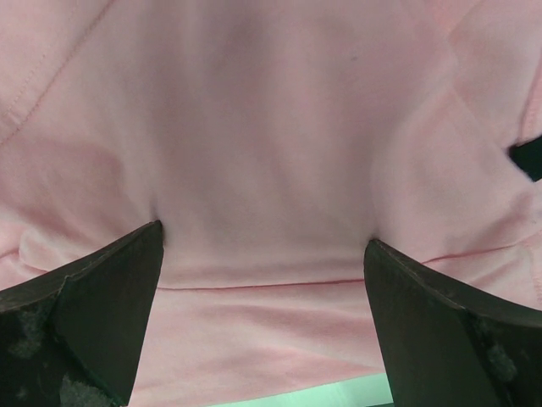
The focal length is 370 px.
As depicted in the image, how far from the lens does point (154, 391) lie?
0.719ft

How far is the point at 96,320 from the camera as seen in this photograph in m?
0.094

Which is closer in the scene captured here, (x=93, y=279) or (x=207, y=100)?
(x=93, y=279)

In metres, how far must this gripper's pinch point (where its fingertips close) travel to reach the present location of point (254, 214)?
0.013

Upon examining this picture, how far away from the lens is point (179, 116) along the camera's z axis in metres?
0.131

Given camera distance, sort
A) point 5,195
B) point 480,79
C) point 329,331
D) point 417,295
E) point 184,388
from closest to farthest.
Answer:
1. point 417,295
2. point 480,79
3. point 5,195
4. point 329,331
5. point 184,388

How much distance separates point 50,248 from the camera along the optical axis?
0.159 metres

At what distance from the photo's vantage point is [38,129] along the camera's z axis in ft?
0.450

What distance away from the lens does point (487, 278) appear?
15.2 centimetres

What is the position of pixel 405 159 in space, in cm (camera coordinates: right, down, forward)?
(4.8, -1.6, 13.2)

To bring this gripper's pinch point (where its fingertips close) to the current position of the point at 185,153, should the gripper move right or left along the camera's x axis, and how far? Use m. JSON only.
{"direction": "left", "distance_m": 0.027}

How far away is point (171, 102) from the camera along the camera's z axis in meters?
0.128

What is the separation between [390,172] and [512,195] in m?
0.046

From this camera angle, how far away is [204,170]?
14.1 cm

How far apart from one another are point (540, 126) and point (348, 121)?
0.068m

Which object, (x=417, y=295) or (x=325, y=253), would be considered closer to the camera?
(x=417, y=295)

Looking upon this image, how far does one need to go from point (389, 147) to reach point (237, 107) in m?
0.055

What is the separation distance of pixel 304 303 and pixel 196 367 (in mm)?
82

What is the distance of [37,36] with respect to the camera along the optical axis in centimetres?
11.9

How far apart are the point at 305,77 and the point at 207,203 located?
6.1 cm

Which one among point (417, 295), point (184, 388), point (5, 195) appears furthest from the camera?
point (184, 388)

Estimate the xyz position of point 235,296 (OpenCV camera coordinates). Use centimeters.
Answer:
(-1.7, 4.4, 17.2)

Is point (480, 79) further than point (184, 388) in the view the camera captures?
No

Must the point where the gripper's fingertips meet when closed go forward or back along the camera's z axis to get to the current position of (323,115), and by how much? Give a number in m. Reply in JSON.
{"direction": "back", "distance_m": 0.022}

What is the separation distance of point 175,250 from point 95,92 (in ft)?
0.231

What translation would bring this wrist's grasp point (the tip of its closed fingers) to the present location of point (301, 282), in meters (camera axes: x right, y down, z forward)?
(0.019, 0.018, 0.017)

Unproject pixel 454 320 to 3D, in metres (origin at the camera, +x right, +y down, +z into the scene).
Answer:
(0.039, 0.025, 0.078)
